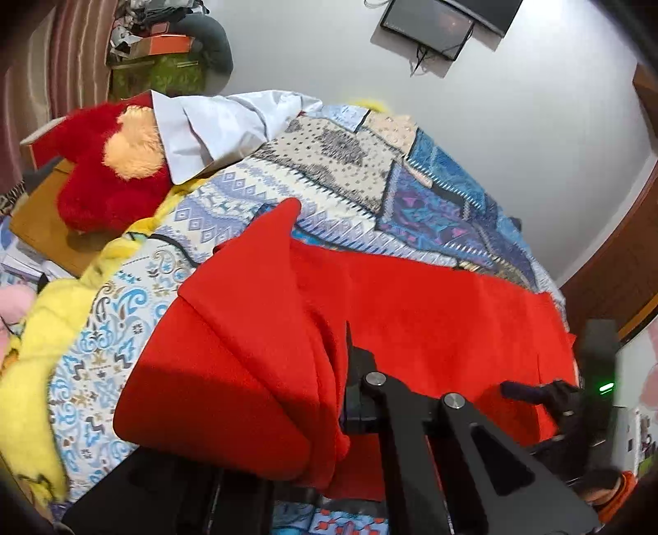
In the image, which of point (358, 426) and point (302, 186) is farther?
point (302, 186)

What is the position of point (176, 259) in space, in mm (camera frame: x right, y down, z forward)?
(-128, -5, 184)

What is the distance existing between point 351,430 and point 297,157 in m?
0.405

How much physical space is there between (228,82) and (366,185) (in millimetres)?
1358

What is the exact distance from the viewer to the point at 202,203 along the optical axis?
0.826 ft

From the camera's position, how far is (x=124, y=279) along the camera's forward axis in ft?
0.478

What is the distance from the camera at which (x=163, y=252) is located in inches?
7.06

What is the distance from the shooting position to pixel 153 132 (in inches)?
10.47

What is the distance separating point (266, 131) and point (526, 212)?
69.20 inches

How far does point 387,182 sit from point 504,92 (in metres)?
1.232

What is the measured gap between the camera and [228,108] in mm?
401

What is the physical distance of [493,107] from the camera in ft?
3.190

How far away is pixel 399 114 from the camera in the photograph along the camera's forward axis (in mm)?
1160

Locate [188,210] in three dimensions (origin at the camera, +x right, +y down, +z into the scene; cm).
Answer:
(-14.7, -5.8, 23.0)

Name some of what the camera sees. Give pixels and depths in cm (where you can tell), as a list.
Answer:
- patchwork bedspread (337, 168): 41.9 cm
- yellow cloth (37, 350)
- large red garment (432, 317)
- red plush toy (98, 173)
- wall screen (444, 20)
- white shirt (214, 123): 36.2 cm

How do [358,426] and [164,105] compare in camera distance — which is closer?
[358,426]

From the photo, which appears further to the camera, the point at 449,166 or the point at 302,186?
the point at 449,166

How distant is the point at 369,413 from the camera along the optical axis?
0.070m
